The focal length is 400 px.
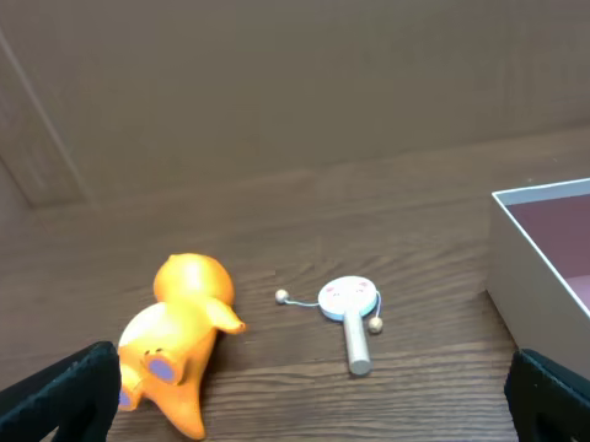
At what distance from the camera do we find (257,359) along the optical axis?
0.312m

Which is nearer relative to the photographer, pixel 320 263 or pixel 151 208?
pixel 320 263

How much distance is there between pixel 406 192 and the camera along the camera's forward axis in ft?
1.584

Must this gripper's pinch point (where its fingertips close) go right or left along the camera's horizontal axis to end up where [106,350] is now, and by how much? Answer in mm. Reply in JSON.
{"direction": "left", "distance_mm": 47}

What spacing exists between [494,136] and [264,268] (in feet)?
1.299

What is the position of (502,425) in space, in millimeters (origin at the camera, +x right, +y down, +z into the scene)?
(122, 121, 226)

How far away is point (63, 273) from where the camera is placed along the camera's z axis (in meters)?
0.491

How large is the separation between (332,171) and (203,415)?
0.384 metres

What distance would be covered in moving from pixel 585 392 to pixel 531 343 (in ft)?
0.668

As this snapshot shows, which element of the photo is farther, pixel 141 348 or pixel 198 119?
pixel 198 119

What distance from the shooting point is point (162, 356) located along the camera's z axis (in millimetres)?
241

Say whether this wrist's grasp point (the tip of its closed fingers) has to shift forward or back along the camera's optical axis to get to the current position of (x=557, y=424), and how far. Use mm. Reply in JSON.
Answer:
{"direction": "back", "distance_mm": 21}

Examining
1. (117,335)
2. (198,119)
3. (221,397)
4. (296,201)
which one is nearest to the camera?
(221,397)

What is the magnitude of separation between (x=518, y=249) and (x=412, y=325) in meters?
0.101

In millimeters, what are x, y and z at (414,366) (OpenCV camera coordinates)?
(84, 102, 275)

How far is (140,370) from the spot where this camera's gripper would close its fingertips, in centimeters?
19.4

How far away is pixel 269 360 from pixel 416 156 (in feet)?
1.246

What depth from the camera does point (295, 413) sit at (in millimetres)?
265

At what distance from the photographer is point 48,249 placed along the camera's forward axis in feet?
1.822

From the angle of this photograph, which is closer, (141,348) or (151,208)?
(141,348)

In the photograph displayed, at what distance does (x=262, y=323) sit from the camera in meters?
0.345

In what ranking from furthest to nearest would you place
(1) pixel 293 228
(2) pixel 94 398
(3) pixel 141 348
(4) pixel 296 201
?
(4) pixel 296 201 > (1) pixel 293 228 > (3) pixel 141 348 > (2) pixel 94 398

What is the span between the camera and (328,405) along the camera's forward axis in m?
0.264

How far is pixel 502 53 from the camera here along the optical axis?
1.668 ft

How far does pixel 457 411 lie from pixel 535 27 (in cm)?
48.9

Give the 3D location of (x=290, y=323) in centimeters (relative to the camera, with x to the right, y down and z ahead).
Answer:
(-0.3, 8.7, 33.7)

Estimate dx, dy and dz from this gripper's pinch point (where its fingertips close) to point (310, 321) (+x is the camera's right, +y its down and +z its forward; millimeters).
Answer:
(9, 50, 240)
